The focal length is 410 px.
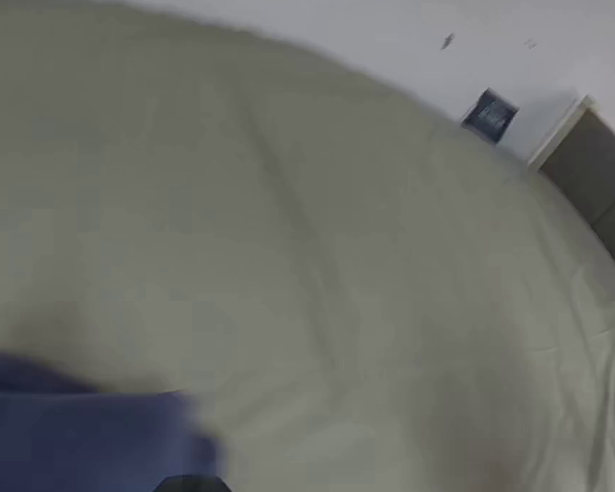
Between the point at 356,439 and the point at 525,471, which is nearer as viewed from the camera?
the point at 356,439

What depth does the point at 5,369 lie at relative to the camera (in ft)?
0.67

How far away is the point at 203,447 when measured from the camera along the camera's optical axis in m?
0.24

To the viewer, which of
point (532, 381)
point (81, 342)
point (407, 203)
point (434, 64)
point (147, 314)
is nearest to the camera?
point (81, 342)

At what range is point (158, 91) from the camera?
52.6 centimetres

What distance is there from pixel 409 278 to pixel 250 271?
210mm

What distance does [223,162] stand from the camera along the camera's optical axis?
0.47 m

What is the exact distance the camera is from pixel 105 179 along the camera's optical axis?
0.37 m

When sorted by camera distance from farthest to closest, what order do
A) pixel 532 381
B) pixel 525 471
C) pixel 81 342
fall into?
pixel 532 381, pixel 525 471, pixel 81 342

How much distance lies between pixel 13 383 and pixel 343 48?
3.616 feet

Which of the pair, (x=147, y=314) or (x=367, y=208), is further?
(x=367, y=208)

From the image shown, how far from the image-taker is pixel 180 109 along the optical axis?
51.2 centimetres

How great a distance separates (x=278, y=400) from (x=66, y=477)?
0.17 m

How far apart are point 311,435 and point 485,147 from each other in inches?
43.73

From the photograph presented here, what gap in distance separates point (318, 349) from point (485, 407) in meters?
0.22

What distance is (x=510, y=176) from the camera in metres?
1.06

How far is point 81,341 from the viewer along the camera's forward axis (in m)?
0.25

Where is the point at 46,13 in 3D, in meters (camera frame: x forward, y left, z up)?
(0.612, 0.469, 0.490)

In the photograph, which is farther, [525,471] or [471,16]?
[471,16]

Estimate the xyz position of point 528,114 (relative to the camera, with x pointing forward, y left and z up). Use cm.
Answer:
(133.8, -81.8, 48.0)

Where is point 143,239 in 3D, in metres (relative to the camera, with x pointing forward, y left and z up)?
(0.338, 0.143, 0.008)

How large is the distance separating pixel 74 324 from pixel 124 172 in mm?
187

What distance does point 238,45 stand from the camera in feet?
2.66
